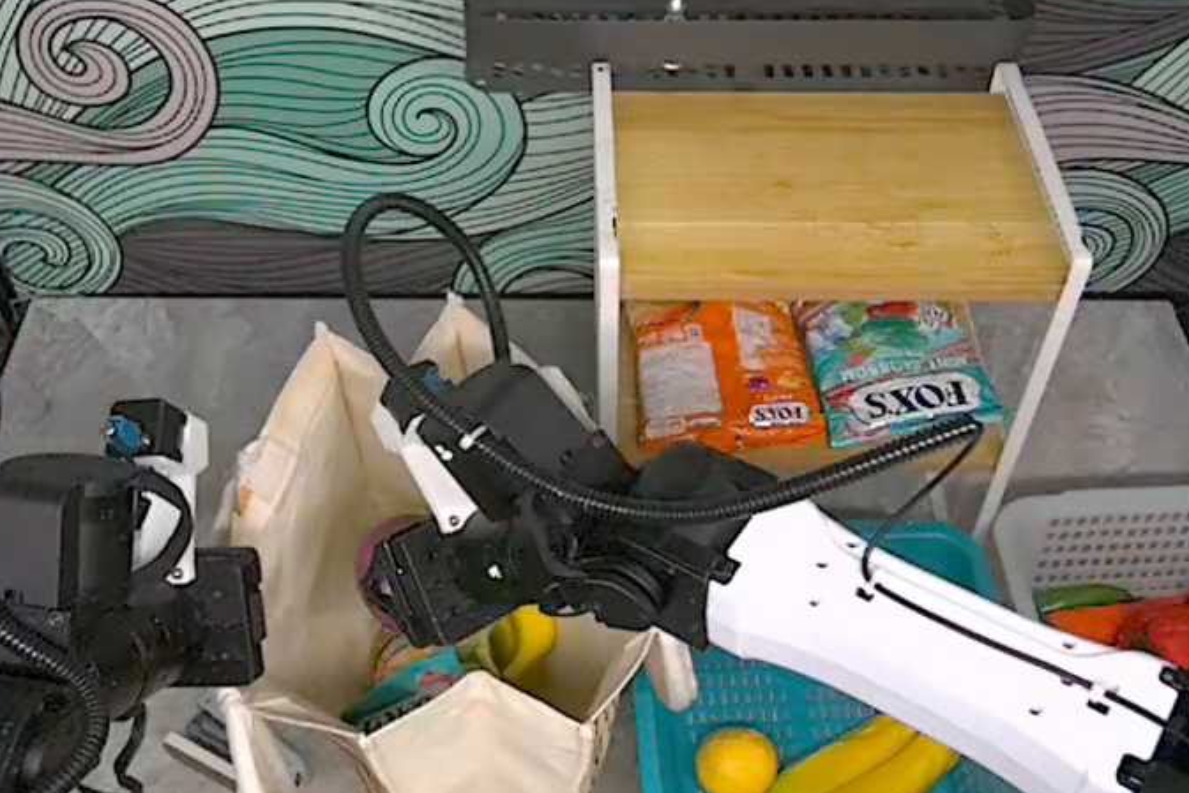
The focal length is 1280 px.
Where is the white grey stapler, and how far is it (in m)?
(202, 739), 0.924 m
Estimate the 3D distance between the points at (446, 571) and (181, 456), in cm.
15.3
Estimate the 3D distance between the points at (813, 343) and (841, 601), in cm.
45.6
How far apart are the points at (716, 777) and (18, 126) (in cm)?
80.5
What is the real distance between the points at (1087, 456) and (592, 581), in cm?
71.7
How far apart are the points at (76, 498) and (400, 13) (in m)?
0.63
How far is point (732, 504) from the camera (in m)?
0.56
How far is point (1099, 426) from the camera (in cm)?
114.8
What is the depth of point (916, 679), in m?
0.51
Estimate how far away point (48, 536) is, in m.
0.52
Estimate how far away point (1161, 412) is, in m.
1.17
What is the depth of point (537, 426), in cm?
59.8
